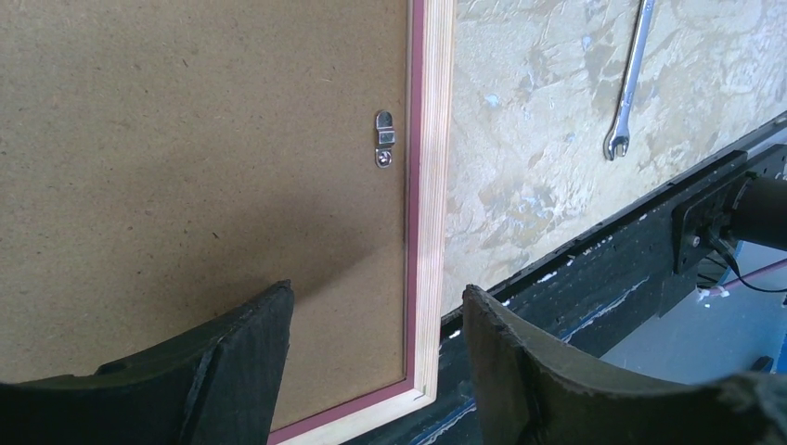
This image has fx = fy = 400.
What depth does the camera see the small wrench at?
259mm
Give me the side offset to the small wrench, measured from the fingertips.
right 150mm
